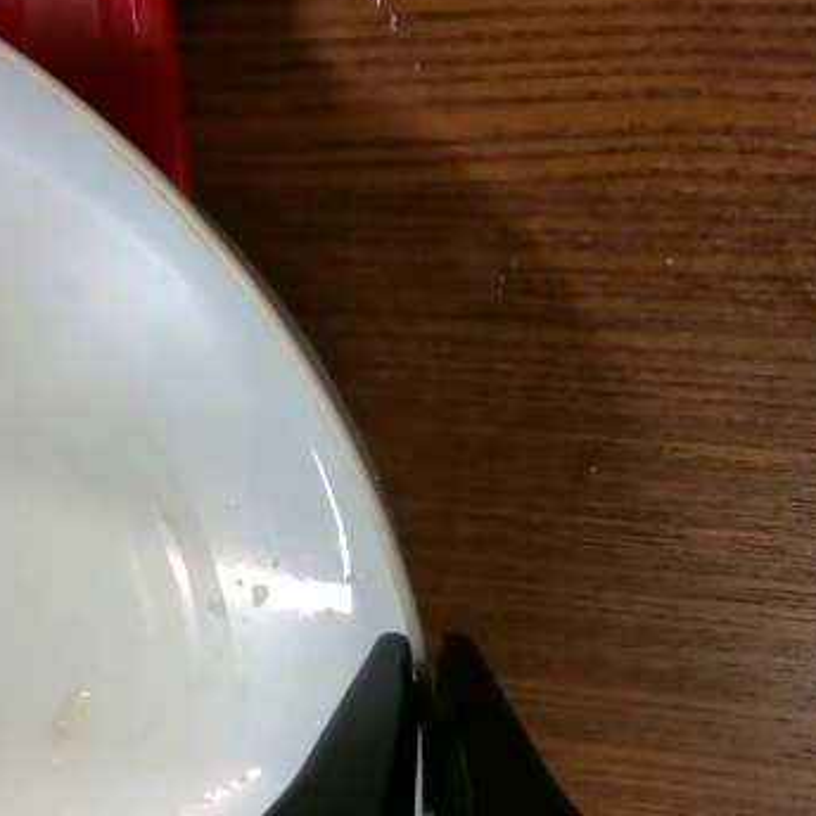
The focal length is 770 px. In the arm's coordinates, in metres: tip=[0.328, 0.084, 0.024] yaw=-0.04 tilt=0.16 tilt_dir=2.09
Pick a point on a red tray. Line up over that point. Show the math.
Red tray: at (81, 13)
Spot straight below the gripper: (442, 536)
Error right in the picture ≈ -0.050 m
Error up in the picture ≈ 0.079 m
Picture right, in the arm's axes = (cos(yaw), sin(yaw)) = (cos(-0.04), sin(-0.04)) = (0.999, -0.040)
Picture up, in the arm's axes = (-sin(yaw), cos(yaw)) = (0.040, 0.999)
Move = error right × picture right + error up × picture up = -0.050 × (0.999, -0.040) + 0.079 × (0.040, 0.999) = (-0.047, 0.081) m
New position = tip + move = (0.328, 0.084) + (-0.047, 0.081) = (0.281, 0.165) m
Distance to move = √((-0.047)² + 0.081²) = 0.094 m
Lined up to begin with (within 0.02 m)? 0.094 ≥ 0.02, so no
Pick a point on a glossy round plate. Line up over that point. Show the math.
Glossy round plate: at (39, 577)
Spot straight below the gripper: (442, 536)
Error right in the picture ≈ -0.061 m
Error up in the picture ≈ -0.002 m
Picture right, in the arm's axes = (cos(yaw), sin(yaw)) = (cos(-0.04), sin(-0.04)) = (0.999, -0.040)
Picture up, in the arm's axes = (-sin(yaw), cos(yaw)) = (0.040, 0.999)
Move = error right × picture right + error up × picture up = -0.061 × (0.999, -0.040) + (-0.002) × (0.040, 0.999) = (-0.061, 0.000) m
New position = tip + move = (0.328, 0.084) + (-0.061, 0.000) = (0.267, 0.084) m
Distance to move = √((-0.061)² + 0.000²) = 0.061 m
Lined up to begin with (within 0.02 m)? 0.061 ≥ 0.02, so no
